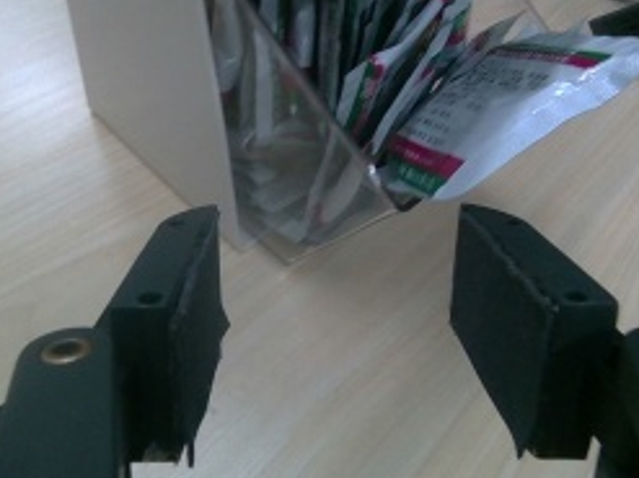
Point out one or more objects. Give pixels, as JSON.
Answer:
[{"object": "packet dispenser", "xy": [306, 71]}]

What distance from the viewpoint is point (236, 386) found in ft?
0.690

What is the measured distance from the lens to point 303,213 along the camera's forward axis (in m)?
0.227

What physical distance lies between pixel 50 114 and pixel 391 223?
0.186 metres

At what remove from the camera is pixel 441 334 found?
23.9 centimetres

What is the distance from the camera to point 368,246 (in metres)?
0.262

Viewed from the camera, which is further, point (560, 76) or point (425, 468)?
point (425, 468)

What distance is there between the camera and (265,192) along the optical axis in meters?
0.230

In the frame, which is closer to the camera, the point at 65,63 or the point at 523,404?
the point at 523,404

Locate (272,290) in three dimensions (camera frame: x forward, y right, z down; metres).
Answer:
(0.239, -0.020, 0.022)

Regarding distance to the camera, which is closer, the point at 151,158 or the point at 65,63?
the point at 151,158

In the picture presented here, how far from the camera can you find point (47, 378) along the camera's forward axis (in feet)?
0.205

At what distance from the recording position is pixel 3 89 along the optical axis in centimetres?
29.2

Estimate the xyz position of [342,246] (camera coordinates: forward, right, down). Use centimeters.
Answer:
(26.0, 1.0, 0.3)

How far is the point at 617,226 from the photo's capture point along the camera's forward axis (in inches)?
11.62

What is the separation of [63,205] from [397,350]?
0.529 feet

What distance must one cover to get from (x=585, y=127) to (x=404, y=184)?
0.222 m

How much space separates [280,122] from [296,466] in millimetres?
121
